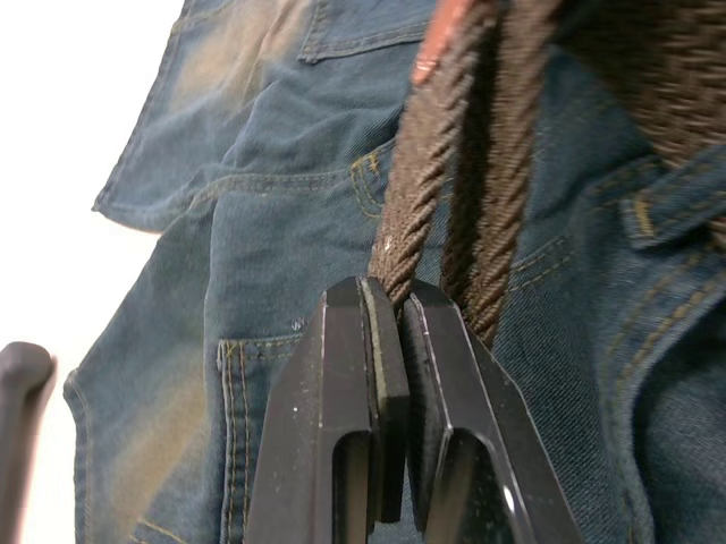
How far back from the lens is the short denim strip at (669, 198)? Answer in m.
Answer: approx. 0.121 m
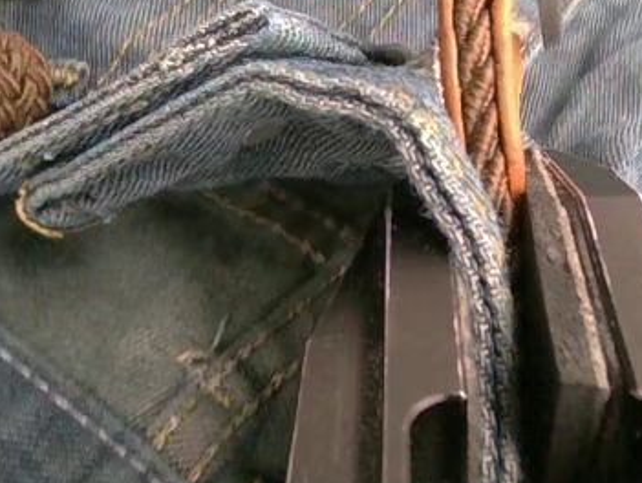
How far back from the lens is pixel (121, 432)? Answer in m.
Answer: approx. 0.107 m
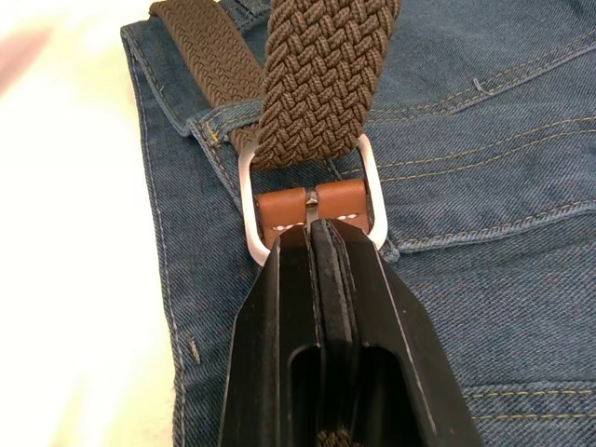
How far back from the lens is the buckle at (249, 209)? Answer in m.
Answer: approx. 0.104 m
